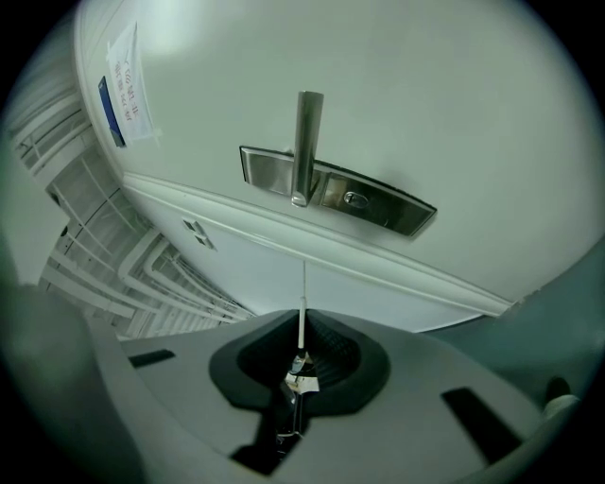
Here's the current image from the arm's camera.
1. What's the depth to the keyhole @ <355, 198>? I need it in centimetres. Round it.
Looks like 20 centimetres.
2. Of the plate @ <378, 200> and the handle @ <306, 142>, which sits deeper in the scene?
That would be the plate.
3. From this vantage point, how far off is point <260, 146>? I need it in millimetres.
Around 186 millimetres.
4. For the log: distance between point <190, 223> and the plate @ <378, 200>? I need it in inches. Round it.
Roughly 24 inches in a straight line.
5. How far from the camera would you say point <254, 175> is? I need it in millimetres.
Somewhere near 223 millimetres.
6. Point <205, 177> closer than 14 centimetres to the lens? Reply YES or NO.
NO.
